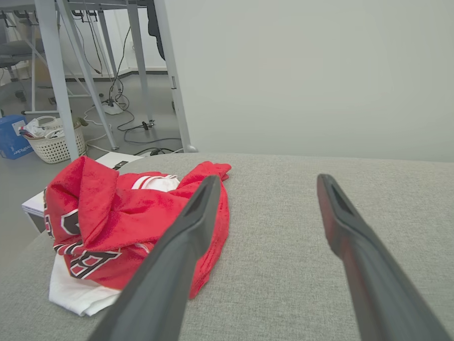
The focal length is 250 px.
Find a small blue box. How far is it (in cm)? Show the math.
Pixel: (11, 143)
Edges: (4, 117), (17, 157)
Size in the image = √((17 − 4)² + (157 − 117)²) = 42 px
Actual size ≈ 21.4 cm
Distance from the camera = focal length × actual size / size in the image = 250 × 21.4 / 42 = 127.4 cm
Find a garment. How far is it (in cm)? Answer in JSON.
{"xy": [108, 220], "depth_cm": 22.3}
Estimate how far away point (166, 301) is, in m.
0.060
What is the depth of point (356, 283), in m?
0.067
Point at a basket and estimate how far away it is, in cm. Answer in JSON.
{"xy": [49, 147], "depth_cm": 115.7}
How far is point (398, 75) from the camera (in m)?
0.566
